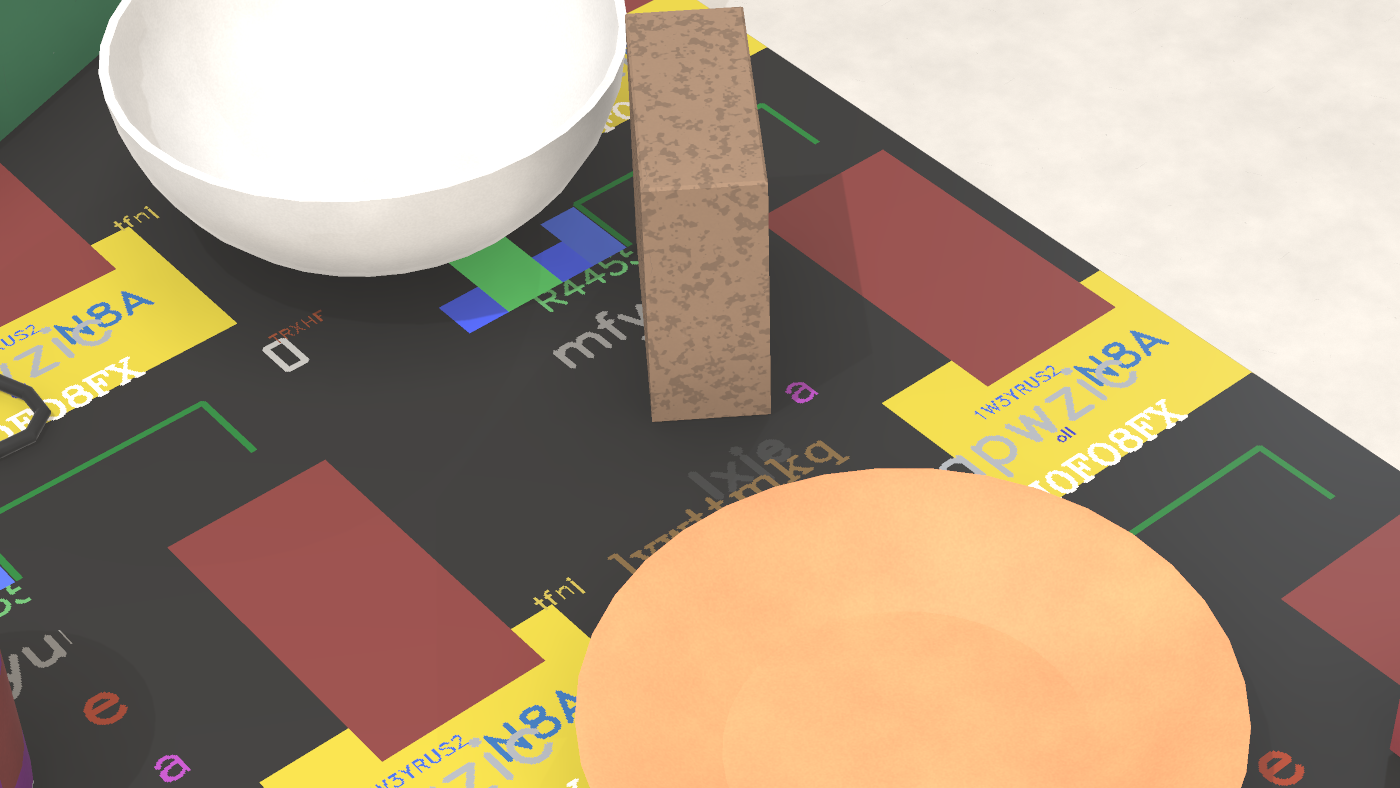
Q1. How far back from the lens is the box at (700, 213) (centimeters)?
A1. 81.9 cm

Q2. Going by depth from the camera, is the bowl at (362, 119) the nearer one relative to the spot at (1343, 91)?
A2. yes

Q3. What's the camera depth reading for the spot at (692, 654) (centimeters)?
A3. 78.9 cm

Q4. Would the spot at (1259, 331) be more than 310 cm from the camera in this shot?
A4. no

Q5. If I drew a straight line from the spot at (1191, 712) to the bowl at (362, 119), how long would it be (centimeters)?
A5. 36.4 cm

